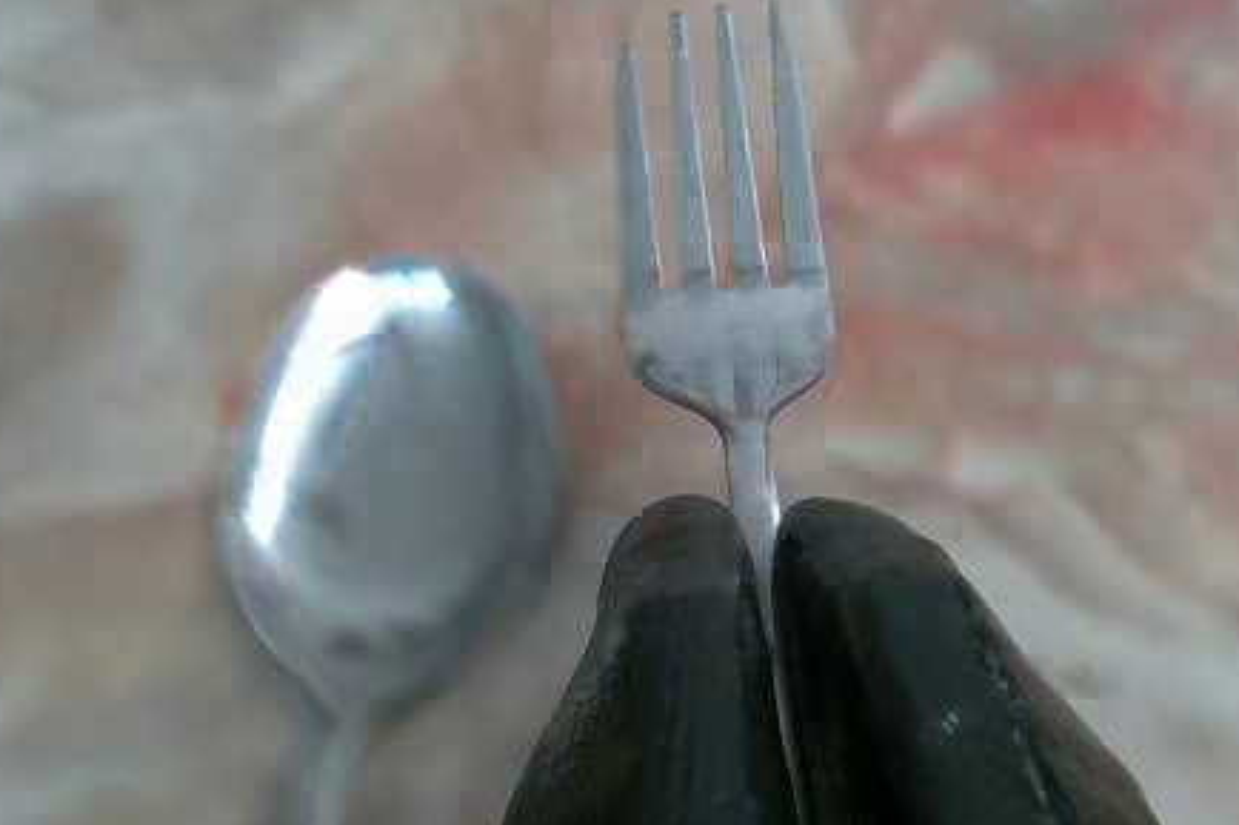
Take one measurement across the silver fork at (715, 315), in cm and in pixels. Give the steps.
True size ~ 2.4 cm
Opposite edges: (627, 325), (832, 302)
Apparent size = sqrt((832 - 627)**2 + (325 - 302)**2) = 206 px
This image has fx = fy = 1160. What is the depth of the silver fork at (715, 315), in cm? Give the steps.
Distance = focal length * true size / apparent size = 1160 * 2.4 / 206 = 13.5 cm
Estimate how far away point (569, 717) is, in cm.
7.2
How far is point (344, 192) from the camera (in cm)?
19.9
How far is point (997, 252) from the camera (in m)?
0.18
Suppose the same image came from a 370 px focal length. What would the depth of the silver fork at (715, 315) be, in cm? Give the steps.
Distance = focal length * true size / apparent size = 370 * 2.4 / 206 = 4.3 cm
